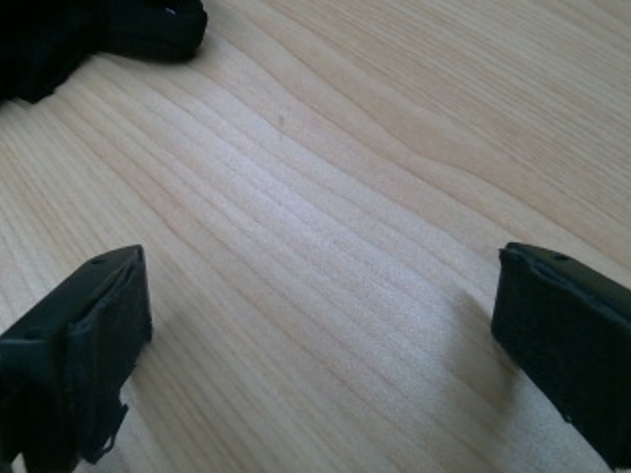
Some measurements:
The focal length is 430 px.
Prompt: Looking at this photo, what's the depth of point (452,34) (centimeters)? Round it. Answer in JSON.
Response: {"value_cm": 16}

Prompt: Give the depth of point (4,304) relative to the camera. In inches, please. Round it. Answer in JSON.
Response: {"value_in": 4}

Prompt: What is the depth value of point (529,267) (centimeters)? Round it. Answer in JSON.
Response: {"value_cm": 8}

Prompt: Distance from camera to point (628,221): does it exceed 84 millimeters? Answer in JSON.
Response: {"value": true}

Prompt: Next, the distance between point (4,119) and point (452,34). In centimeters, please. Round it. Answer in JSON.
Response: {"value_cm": 15}

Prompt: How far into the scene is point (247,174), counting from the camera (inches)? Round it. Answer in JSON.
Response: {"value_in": 5}

